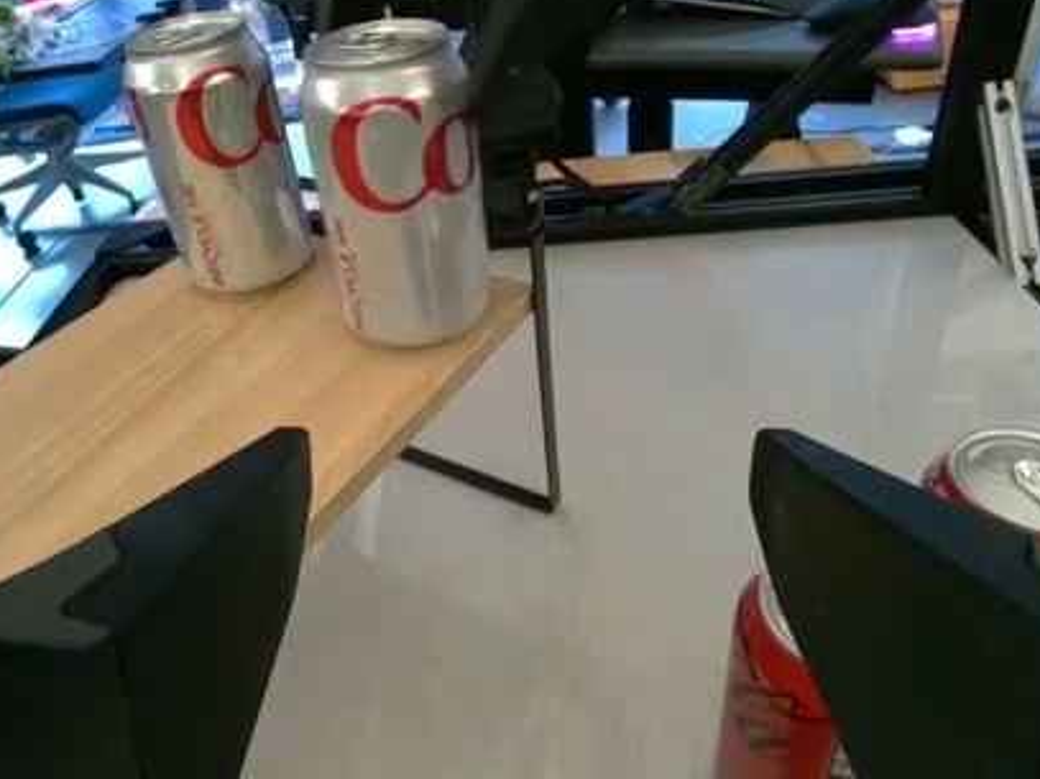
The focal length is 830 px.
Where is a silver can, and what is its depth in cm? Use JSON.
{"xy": [384, 80], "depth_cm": 29.5}
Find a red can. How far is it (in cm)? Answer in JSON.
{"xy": [1015, 473], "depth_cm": 29.1}
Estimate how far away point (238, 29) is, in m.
0.356
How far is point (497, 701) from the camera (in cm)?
37.8
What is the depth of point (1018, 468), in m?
0.294
